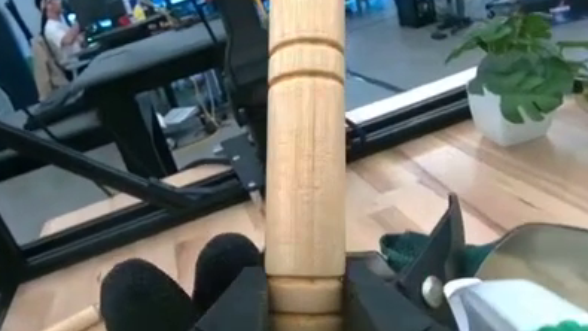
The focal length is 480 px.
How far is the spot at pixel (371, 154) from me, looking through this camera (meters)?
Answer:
0.625 meters
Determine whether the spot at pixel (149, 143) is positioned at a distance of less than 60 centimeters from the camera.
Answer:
nope
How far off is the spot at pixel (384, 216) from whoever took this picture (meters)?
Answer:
0.482 meters
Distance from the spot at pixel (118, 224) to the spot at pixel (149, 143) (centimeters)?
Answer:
47.5 centimeters
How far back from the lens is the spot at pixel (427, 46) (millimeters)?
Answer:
4300 millimeters
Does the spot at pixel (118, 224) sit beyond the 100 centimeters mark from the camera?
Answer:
nope
